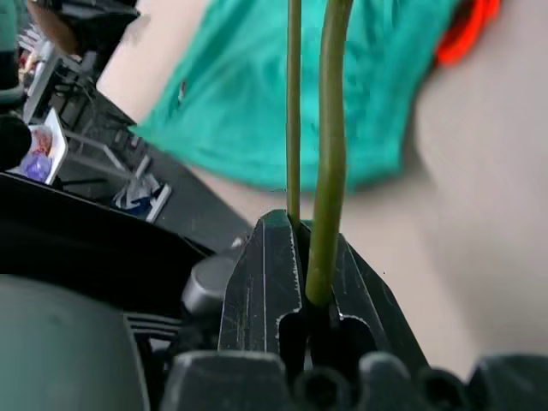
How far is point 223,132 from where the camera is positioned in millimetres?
287

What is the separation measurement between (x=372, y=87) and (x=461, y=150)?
0.196 feet

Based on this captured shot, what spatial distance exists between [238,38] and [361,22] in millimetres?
159

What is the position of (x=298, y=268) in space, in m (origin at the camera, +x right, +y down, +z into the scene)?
(0.005, 0.013, 0.066)

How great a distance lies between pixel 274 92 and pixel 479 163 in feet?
0.507

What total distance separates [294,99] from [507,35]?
136 millimetres

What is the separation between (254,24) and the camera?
307 mm

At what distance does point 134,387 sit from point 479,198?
9.56 inches

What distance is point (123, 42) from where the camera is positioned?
0.610m

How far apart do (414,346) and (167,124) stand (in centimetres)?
35.6

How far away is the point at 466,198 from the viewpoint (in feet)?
0.495

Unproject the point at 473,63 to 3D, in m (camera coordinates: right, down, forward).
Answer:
(0.100, -0.069, 0.167)

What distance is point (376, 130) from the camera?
182 mm

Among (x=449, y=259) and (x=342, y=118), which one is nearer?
(x=342, y=118)

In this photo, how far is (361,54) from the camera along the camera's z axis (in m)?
0.192

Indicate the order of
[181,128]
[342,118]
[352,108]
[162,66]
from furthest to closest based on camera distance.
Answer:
[162,66], [181,128], [352,108], [342,118]

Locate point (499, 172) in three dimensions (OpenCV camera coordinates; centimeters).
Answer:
(9.9, -1.3, 14.5)

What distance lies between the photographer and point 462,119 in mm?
162

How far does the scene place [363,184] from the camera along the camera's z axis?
0.183 meters

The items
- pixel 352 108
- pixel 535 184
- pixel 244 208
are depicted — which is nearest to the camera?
pixel 535 184

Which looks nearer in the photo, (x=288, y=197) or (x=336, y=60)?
(x=336, y=60)

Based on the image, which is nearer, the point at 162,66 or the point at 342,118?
the point at 342,118

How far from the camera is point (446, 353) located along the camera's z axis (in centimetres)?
13.8
